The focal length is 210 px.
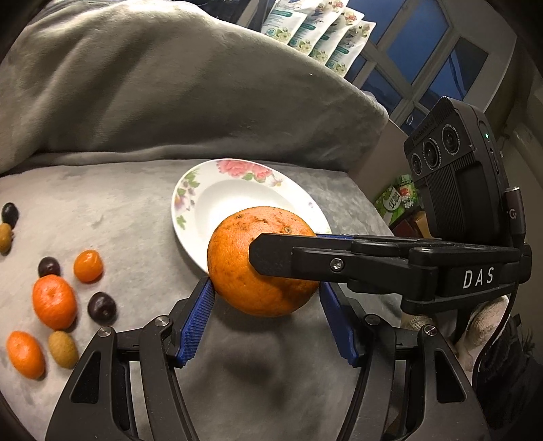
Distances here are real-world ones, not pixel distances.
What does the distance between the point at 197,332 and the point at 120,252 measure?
12.1 cm

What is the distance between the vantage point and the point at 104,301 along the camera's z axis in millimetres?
107

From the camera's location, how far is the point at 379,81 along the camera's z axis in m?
1.14

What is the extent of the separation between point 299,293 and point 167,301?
4.26 inches

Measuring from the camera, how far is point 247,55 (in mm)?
185

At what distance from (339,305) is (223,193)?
0.19m

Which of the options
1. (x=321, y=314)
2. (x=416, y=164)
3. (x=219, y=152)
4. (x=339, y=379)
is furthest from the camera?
(x=219, y=152)

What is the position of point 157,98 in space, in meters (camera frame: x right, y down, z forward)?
(-0.125, -0.146, 0.182)

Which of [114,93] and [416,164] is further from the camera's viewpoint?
[114,93]

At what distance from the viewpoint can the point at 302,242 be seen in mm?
82

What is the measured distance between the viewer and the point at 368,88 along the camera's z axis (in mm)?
1169

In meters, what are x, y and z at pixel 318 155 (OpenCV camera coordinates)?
(0.105, -0.141, 0.395)

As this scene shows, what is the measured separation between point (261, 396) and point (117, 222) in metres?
0.20

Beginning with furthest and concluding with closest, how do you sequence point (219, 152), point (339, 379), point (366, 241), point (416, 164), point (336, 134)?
point (336, 134) → point (219, 152) → point (339, 379) → point (416, 164) → point (366, 241)

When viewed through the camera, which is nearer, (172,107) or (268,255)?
(268,255)

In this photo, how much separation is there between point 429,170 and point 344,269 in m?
0.10

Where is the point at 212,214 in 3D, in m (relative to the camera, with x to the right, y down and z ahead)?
(-0.057, -0.011, 0.216)

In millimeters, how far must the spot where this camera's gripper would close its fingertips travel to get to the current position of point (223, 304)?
59

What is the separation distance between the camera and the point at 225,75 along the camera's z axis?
196 mm

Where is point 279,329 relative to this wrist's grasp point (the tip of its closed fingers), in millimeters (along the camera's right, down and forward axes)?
(12, 57, 37)

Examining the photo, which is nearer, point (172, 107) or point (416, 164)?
point (416, 164)

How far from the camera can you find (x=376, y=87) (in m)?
1.18

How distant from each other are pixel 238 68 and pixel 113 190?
20.2 centimetres

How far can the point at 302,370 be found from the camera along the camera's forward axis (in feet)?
0.48

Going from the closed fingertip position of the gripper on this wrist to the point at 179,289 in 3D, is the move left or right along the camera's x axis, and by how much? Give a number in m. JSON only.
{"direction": "left", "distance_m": 0.072}

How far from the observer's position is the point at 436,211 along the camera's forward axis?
10.5 centimetres

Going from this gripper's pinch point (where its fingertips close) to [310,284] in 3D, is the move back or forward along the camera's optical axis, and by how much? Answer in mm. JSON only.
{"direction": "back", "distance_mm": 26}
